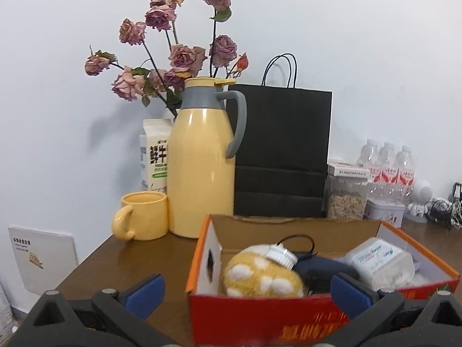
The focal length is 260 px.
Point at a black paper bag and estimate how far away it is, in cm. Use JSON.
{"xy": [281, 156], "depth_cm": 61.1}
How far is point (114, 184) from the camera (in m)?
0.742
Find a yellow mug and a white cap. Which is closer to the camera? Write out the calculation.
Yellow mug: pixel (142, 218), depth ≈ 46.4 cm
White cap: pixel (278, 254), depth ≈ 31.6 cm
Comparison: 31.6 < 46.4
Closer: white cap
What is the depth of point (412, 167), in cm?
67.9
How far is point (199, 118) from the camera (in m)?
0.457
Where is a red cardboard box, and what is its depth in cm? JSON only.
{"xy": [221, 320], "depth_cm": 22.5}
